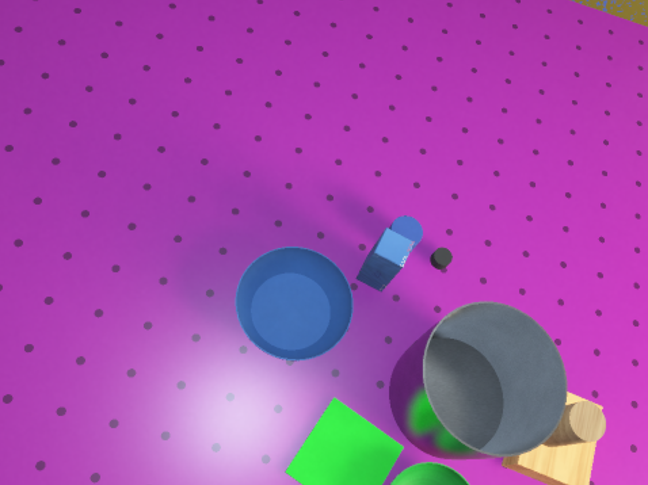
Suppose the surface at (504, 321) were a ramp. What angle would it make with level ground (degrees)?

89 deg.

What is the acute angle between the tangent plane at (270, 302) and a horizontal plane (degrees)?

0 deg.

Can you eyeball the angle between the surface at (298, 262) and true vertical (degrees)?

30 deg.

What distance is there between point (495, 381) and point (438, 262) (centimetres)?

13.1 cm.

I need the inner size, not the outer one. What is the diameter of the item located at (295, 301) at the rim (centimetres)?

10.6 cm.

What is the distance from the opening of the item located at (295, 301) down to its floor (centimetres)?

3.0 cm.

